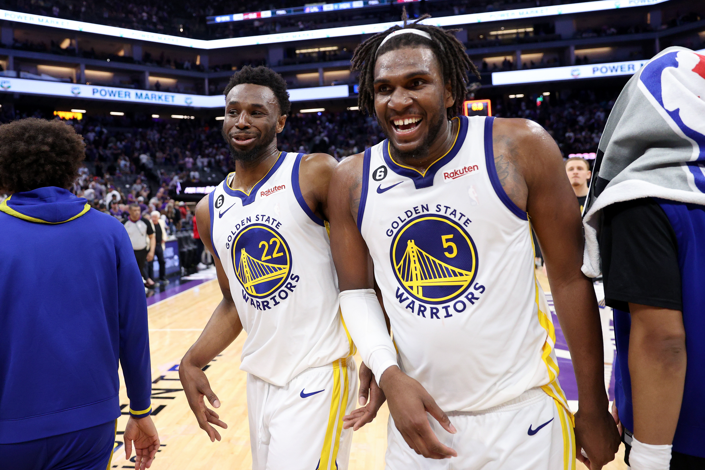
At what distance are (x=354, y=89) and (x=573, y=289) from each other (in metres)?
14.9

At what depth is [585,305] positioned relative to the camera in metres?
1.37

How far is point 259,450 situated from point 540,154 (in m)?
1.49

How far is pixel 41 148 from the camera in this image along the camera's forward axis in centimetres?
177

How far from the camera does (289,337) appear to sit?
1967 millimetres

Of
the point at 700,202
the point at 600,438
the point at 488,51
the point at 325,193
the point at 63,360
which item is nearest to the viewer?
the point at 700,202

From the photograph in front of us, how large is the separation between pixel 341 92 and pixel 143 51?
11569 millimetres

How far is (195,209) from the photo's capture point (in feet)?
7.83

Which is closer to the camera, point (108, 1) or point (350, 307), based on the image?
point (350, 307)

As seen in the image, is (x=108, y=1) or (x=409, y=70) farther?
(x=108, y=1)

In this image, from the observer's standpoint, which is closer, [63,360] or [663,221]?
[663,221]

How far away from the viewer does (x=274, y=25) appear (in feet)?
102

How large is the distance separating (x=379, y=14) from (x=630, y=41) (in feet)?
43.4

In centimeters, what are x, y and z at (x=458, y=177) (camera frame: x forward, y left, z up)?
(144, -29, 16)

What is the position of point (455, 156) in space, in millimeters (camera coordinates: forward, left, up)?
(1467, -288, 220)

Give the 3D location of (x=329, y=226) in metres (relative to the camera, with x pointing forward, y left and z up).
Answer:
(1.93, 0.08, 0.03)

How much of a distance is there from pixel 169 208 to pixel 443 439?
12291 millimetres

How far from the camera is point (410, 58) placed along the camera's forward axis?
144 cm

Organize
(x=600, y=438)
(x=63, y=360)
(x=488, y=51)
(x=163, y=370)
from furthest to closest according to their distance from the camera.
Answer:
(x=488, y=51) → (x=163, y=370) → (x=63, y=360) → (x=600, y=438)

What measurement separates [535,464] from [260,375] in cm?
105

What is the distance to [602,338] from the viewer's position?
1379 millimetres

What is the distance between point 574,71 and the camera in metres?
24.9

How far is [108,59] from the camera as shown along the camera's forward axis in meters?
26.4
